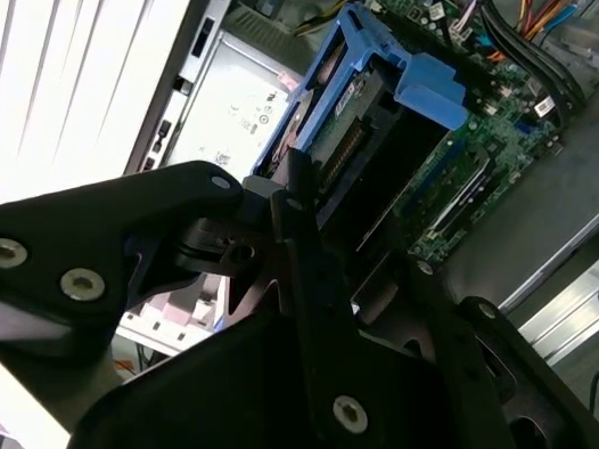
far object the spot at pixel (432, 234) vs the spot at pixel (333, 157):
the spot at pixel (432, 234)
the spot at pixel (597, 48) camera distance:
0.318m
the spot at pixel (579, 62) distance from lens:
0.370m
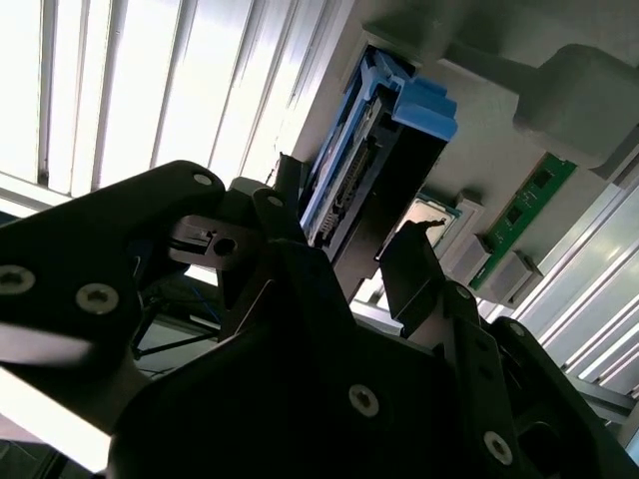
far object the spot at pixel (601, 278) vs the spot at pixel (168, 353):
the spot at pixel (168, 353)
the spot at pixel (287, 250) camera distance:
0.091m
the spot at pixel (565, 186) distance from lens:
0.268m
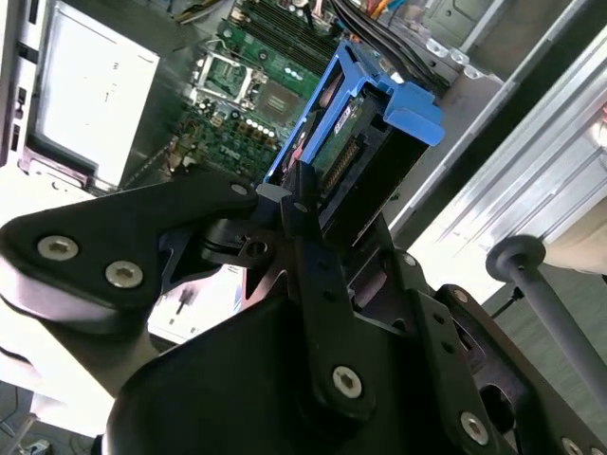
far object the spot at pixel (261, 103) vs the spot at pixel (116, 397):
the spot at pixel (261, 103)
the spot at pixel (362, 263) camera distance:
0.132m
the spot at pixel (450, 320) distance from lens:
0.093m
